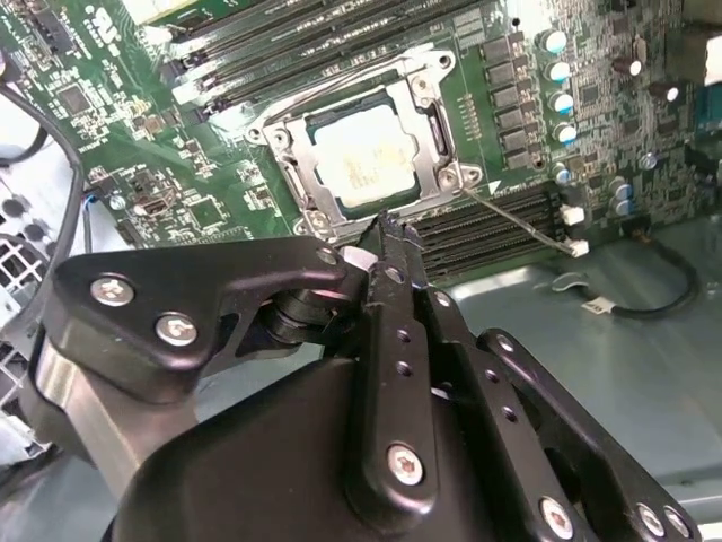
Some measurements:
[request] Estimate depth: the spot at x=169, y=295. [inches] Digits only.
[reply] 3
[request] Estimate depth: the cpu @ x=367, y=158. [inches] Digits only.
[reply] 8
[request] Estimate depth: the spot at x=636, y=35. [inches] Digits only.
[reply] 7
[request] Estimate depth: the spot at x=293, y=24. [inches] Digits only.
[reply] 7
